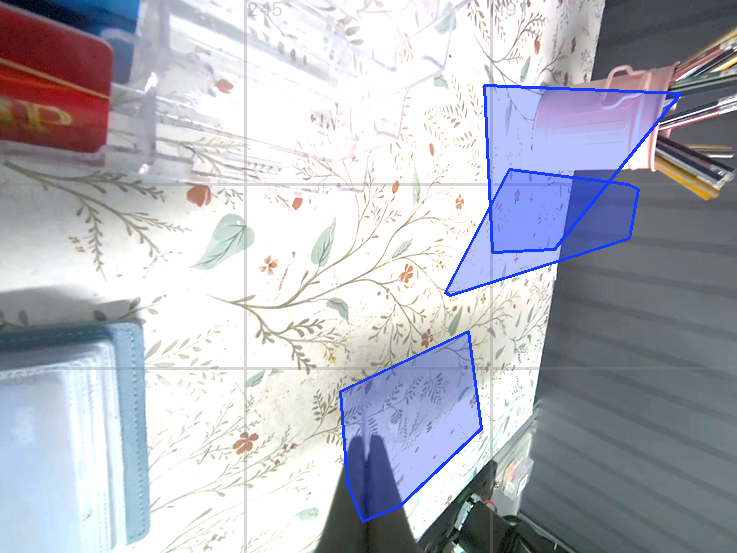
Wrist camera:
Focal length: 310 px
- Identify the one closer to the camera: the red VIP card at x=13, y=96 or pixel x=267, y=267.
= red VIP card at x=13, y=96
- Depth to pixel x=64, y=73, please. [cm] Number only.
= 8.3
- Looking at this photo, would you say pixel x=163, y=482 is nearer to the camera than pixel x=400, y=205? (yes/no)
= yes
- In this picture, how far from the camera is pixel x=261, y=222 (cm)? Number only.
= 16.8
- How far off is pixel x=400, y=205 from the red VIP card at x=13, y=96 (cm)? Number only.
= 20.0
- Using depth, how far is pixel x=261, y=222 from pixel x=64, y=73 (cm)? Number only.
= 9.2
